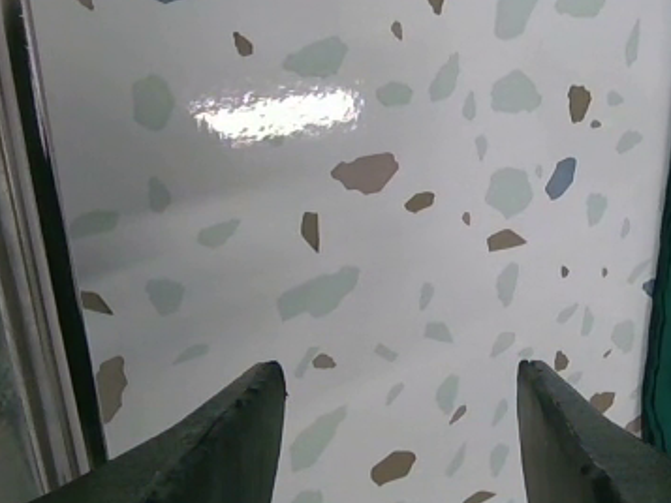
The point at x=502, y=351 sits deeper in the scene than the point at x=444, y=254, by 4 cm.
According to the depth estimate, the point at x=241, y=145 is 18 cm from the camera.
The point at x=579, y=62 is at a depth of 23 cm.
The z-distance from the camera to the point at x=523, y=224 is 24 cm.
